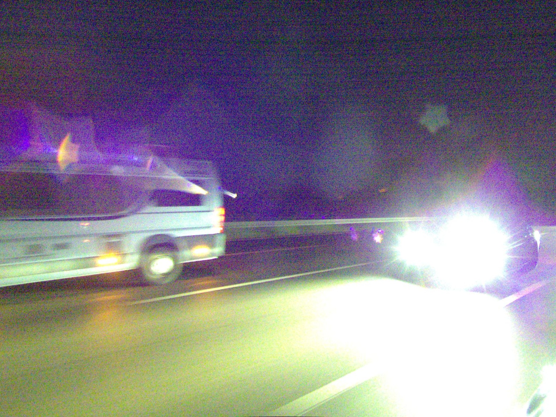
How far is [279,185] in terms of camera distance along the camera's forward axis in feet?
81.8

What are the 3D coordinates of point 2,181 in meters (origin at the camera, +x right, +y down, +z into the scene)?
(-4.11, -0.39, 5.22)

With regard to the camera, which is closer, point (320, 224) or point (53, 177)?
point (53, 177)

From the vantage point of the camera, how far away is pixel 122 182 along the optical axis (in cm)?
631

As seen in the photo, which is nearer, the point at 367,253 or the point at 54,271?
the point at 54,271

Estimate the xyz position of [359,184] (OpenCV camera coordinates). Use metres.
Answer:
(8.85, -2.55, 37.35)

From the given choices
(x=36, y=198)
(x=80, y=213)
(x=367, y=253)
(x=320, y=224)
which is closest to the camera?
(x=36, y=198)

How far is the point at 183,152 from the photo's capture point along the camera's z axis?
306 inches

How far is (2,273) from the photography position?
521 centimetres

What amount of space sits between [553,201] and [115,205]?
77.7 metres

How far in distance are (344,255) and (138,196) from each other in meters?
6.45

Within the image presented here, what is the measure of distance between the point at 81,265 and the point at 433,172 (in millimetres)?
40686

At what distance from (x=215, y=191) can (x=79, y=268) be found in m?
2.89

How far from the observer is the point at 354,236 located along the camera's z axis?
17.3 m

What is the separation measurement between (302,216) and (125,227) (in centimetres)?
1740

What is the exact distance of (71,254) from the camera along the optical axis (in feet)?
18.9

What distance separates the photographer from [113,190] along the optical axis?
20.4 ft

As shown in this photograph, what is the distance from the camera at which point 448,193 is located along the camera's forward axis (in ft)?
129

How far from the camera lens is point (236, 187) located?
783 centimetres

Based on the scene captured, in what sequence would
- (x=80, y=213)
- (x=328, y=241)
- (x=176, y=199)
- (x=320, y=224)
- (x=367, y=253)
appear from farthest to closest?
1. (x=320, y=224)
2. (x=328, y=241)
3. (x=367, y=253)
4. (x=176, y=199)
5. (x=80, y=213)

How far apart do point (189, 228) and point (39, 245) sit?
2.54 metres

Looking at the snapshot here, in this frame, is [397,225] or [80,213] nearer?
[80,213]

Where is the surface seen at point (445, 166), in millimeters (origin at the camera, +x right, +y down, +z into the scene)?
(23236, -5629, 47479)
